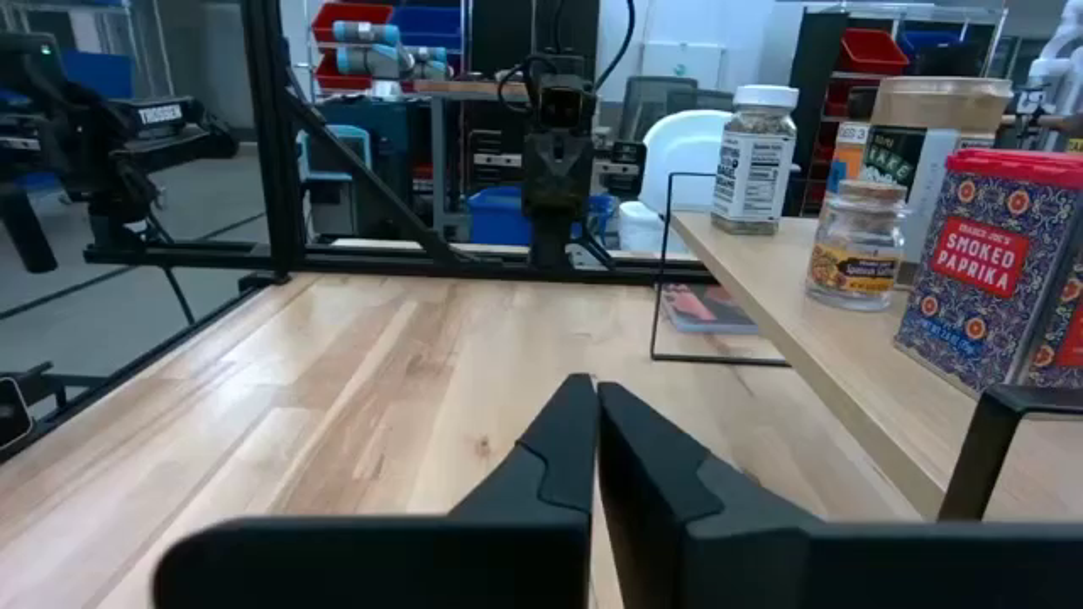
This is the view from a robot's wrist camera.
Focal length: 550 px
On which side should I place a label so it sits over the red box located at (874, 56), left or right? Right
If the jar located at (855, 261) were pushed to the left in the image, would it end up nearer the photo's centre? Yes
